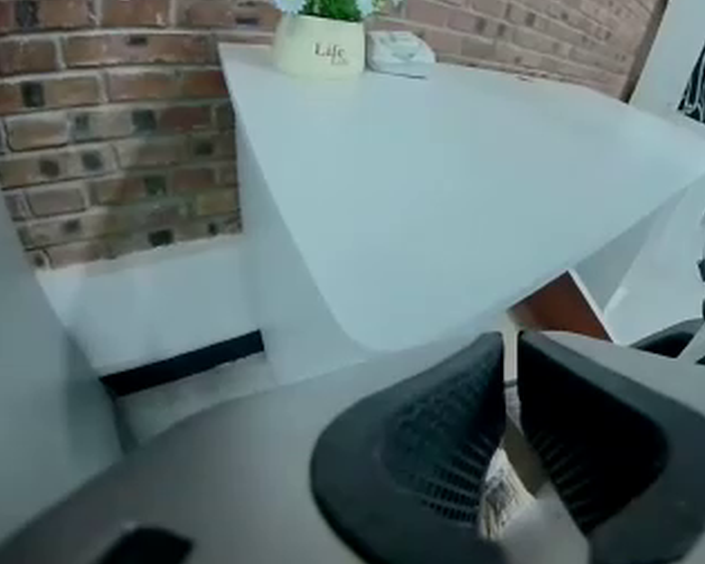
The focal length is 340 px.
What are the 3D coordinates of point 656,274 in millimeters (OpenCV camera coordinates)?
(1359, 58, 1171)

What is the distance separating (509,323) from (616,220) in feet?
0.849

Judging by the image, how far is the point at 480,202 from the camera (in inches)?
8.80

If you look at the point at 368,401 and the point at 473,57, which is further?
the point at 473,57

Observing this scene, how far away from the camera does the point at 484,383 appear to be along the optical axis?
10.0 cm

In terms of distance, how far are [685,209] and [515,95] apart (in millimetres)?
1223

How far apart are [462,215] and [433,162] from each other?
0.078 m

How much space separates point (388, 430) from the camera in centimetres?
7.5

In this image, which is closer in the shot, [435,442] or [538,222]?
[435,442]

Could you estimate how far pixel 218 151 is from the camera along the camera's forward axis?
2.079ft

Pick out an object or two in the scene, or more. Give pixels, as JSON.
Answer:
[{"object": "printed packet", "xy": [504, 495]}]

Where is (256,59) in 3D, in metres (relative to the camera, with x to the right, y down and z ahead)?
(-0.160, -0.297, 0.443)

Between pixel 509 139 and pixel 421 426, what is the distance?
0.343 meters

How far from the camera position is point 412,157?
265 millimetres

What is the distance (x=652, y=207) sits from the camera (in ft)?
0.786

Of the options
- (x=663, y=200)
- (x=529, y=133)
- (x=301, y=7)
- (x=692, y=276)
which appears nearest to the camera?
(x=663, y=200)

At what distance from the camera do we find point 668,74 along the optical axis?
0.851m

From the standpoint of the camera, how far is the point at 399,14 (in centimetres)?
55.5
